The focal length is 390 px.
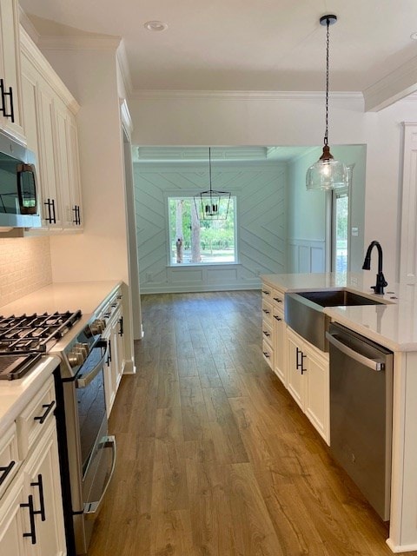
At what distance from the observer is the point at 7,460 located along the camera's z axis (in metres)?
1.10

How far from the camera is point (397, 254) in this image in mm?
5242

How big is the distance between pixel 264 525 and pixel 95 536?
0.81 metres

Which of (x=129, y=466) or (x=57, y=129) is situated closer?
(x=129, y=466)

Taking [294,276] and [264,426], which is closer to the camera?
[264,426]

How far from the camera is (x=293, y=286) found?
10.2 feet

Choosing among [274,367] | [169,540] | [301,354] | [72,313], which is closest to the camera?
[169,540]

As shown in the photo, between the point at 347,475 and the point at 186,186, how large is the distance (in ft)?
23.7

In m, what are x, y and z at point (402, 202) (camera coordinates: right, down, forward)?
(2.56, -0.99, 5.16)

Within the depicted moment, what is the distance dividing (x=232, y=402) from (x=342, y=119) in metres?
3.81

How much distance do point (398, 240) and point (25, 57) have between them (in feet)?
15.5

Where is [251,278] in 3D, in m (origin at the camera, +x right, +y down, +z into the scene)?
(1.00, 0.01, 9.09)

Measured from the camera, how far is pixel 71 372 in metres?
1.61

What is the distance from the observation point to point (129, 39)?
3381mm

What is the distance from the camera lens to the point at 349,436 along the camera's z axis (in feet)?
6.55

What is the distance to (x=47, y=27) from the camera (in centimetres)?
313

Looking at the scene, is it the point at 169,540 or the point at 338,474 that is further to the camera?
the point at 338,474

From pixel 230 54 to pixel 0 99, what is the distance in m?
2.63

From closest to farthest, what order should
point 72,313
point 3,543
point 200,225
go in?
1. point 3,543
2. point 72,313
3. point 200,225

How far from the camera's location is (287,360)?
3.13m

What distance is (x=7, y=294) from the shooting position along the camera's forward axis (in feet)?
8.50

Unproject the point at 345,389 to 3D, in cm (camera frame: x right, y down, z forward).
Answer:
(71, 58, 202)

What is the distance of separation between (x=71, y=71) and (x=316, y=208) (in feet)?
16.8
